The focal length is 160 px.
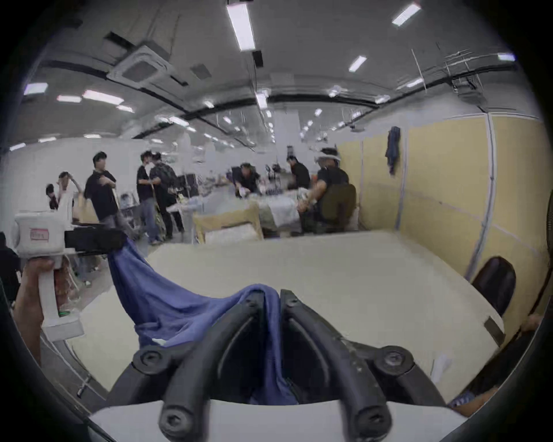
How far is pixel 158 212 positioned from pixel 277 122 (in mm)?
5717

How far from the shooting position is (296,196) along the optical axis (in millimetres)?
2609

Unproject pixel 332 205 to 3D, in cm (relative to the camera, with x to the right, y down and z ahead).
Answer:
(55.0, -15.8, 155.4)

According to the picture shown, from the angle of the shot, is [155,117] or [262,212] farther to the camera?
[155,117]

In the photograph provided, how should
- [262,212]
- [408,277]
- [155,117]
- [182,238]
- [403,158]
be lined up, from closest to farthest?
[408,277] → [403,158] → [262,212] → [182,238] → [155,117]

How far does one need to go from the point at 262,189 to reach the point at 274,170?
2886 mm

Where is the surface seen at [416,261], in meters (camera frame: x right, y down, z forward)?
(0.784, 0.224, 0.680)

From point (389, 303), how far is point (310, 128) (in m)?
7.552

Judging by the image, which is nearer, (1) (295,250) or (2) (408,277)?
(2) (408,277)

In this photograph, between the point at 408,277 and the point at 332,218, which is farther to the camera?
the point at 332,218

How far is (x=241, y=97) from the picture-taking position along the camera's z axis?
5088 mm

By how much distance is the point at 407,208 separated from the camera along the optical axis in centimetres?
130.4

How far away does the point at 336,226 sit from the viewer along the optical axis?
1.680 m

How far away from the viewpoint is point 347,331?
0.432 m

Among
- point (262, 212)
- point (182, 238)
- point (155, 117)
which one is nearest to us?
point (262, 212)

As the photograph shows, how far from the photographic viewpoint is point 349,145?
8.295 feet

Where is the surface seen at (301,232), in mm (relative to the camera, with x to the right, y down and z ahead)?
(352, 150, 2249)

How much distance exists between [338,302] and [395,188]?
1580 millimetres

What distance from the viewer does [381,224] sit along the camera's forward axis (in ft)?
5.944

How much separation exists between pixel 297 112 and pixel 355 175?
17.186ft

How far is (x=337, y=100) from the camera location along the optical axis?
5.099m

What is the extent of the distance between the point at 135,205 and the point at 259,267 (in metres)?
3.828

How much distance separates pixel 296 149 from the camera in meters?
6.406
